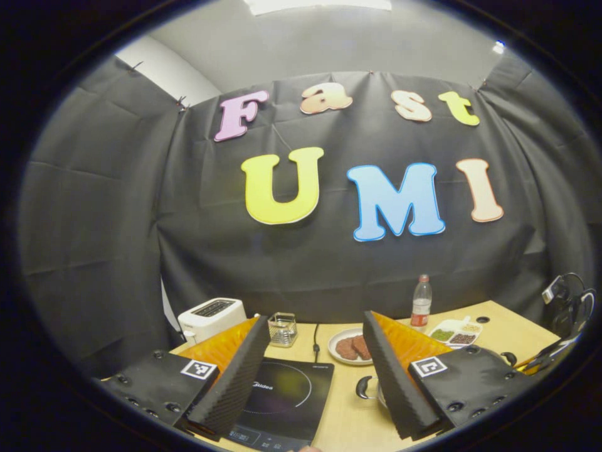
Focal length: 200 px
the point at 442,261 distance from viewpoint (m) = 0.611
depth at the point at 243,201 (m) = 0.807
the point at 367,275 camera distance (m) = 0.691
the point at 163,307 camera range (m) = 0.742
depth at the point at 258,118 (m) = 0.851
the point at 288,162 camera distance (m) = 0.797
